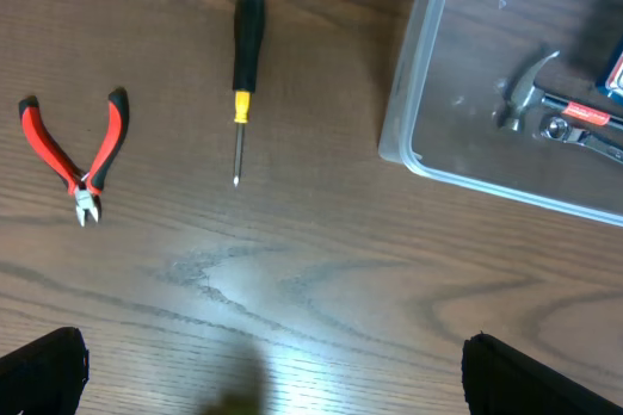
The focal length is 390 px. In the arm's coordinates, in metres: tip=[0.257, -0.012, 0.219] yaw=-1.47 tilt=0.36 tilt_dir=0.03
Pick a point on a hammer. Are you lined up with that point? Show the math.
Hammer: pixel (529, 95)
Where the gripper would land: (267, 228)
Gap right in the picture ≈ 0.212 m
Gap up in the picture ≈ 0.111 m
Picture right, in the arm's axes = (cos(yaw), sin(yaw)) = (cos(-1.47), sin(-1.47)) = (0.101, -0.995)
Picture up, in the arm's axes = (-sin(yaw), cos(yaw)) = (0.995, 0.101)
Move = gap right · picture right + gap up · picture up = 0.212 · (0.101, -0.995) + 0.111 · (0.995, 0.101) = (0.132, -0.200) m
New position = tip + move = (0.257, -0.012) + (0.132, -0.200) = (0.389, -0.212) m
Length of the move = √(0.132² + (-0.200)²) = 0.240 m
Lined up (within 0.02 m)? 0.240 ≥ 0.02, so no
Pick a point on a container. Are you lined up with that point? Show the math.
Container: pixel (476, 39)
Where the gripper would land: (267, 228)
Gap right in the picture ≈ 0.166 m
Gap up in the picture ≈ 0.155 m
Picture right, in the arm's axes = (cos(yaw), sin(yaw)) = (cos(-1.47), sin(-1.47)) = (0.101, -0.995)
Picture up, in the arm's axes = (-sin(yaw), cos(yaw)) = (0.995, 0.101)
Move = gap right · picture right + gap up · picture up = 0.166 · (0.101, -0.995) + 0.155 · (0.995, 0.101) = (0.171, -0.150) m
New position = tip + move = (0.257, -0.012) + (0.171, -0.150) = (0.428, -0.162) m
Length of the move = √(0.171² + (-0.150)²) = 0.227 m
Lined up (within 0.02 m)? 0.227 ≥ 0.02, so no
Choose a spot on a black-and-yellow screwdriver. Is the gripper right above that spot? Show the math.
Black-and-yellow screwdriver: pixel (247, 41)
Where the gripper would land: (267, 228)
Gap right in the picture ≈ -0.016 m
Gap up in the picture ≈ 0.148 m
Picture right, in the arm's axes = (cos(yaw), sin(yaw)) = (cos(-1.47), sin(-1.47)) = (0.101, -0.995)
Picture up, in the arm's axes = (-sin(yaw), cos(yaw)) = (0.995, 0.101)
Move = gap right · picture right + gap up · picture up = -0.016 · (0.101, -0.995) + 0.148 · (0.995, 0.101) = (0.146, 0.031) m
New position = tip + move = (0.257, -0.012) + (0.146, 0.031) = (0.403, 0.019) m
Length of the move = √(0.146² + 0.031²) = 0.149 m
Lined up (within 0.02 m)? 0.149 ≥ 0.02, so no
